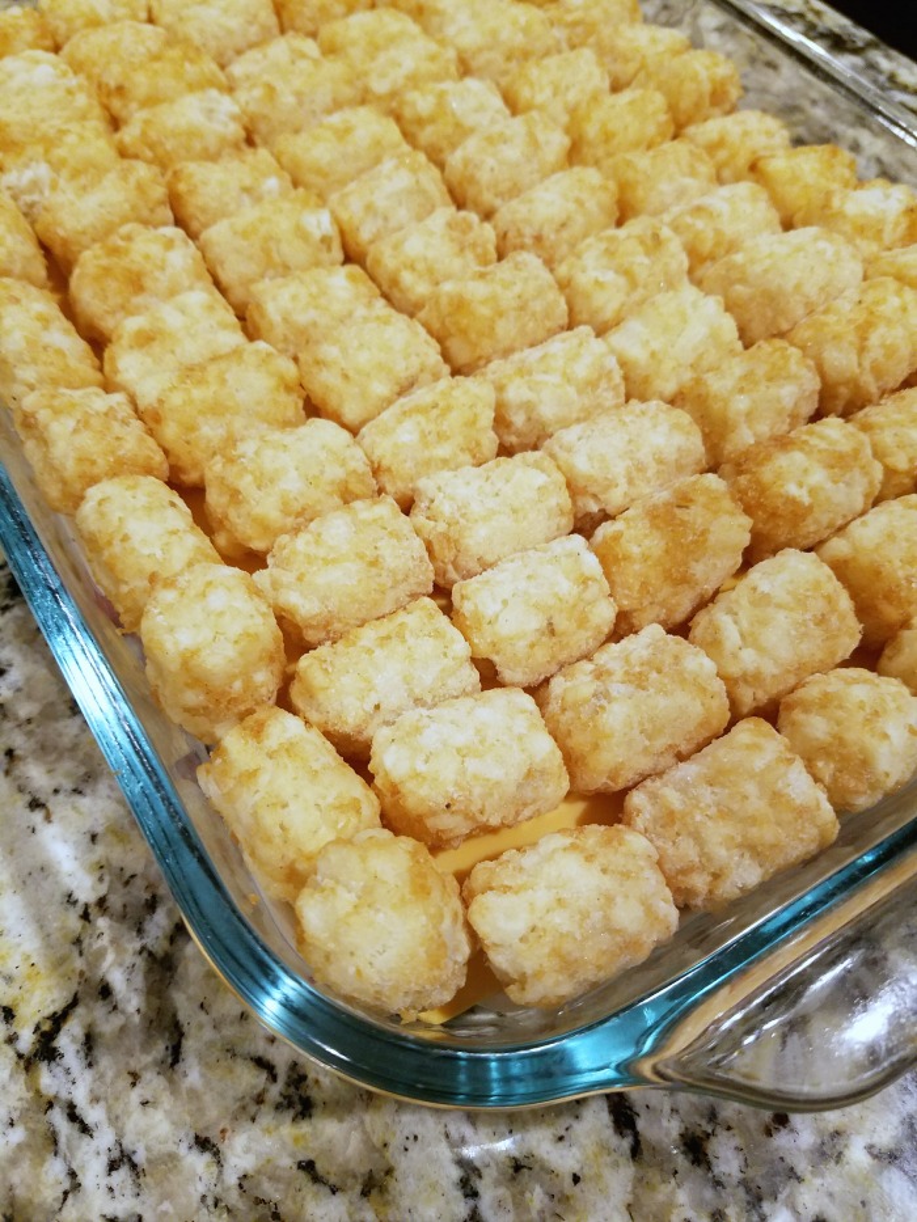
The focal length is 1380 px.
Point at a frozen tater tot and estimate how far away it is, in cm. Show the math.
Location: (731, 815)
Endpoints: (655, 846), (815, 783)
Size in pixels = sqrt((815 - 655)^2 + (846 - 783)^2) = 172 px
Physical size ≈ 2.7 cm
Distance = focal length * physical size / size in pixels = 1380 * 2.7 / 172 = 21.7 cm
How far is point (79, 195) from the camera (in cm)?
28.2
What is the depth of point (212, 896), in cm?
20.4
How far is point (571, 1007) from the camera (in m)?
0.210
